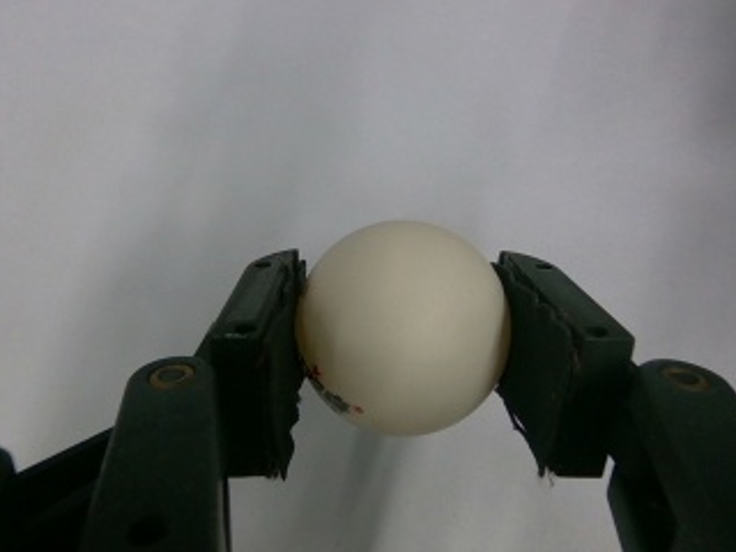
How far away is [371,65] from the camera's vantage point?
0.171 meters

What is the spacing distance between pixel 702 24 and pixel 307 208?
14.7 centimetres

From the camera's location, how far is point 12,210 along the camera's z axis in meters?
0.166

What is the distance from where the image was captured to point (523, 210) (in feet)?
0.532

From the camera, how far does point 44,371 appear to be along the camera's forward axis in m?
0.157

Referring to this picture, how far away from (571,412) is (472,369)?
1.4 cm

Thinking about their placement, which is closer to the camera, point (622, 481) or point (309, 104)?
point (622, 481)

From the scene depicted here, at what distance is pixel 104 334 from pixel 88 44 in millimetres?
104

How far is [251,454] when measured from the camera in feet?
0.230

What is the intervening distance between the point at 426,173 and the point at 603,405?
0.112m

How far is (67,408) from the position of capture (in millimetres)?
155

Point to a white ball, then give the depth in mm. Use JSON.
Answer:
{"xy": [401, 327], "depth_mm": 70}

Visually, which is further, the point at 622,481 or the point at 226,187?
the point at 226,187

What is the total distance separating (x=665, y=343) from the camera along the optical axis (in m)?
0.155

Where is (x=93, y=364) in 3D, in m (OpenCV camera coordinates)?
(-0.089, 0.029, 0.157)

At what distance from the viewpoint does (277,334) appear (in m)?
0.073

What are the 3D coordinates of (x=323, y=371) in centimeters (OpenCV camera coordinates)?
(-0.7, 1.4, 7.4)
